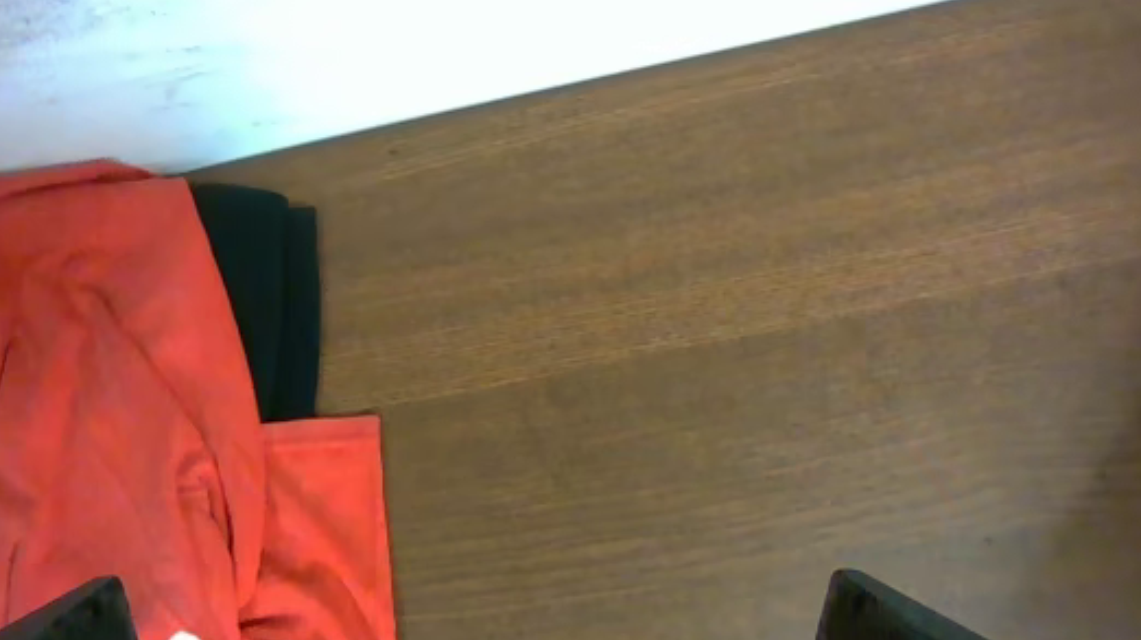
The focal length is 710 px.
Dragging the narrow black strip to the left in the image: toward the centre or away from the centre?
(A) toward the centre
(B) away from the centre
-> (B)
With x growing to the right, is centre_x minus the red cloth @ (3, 448)'s x greater than zero?
(A) yes
(B) no
-> (A)
Is the red cloth @ (3, 448) less or more of a hazard to an arm working on the left side of the view than to one on the right?
(A) more
(B) less
-> (A)
If this photo were flipped top-to-bottom, on which side would the narrow black strip appear, right or left?
(A) left
(B) right
-> (A)
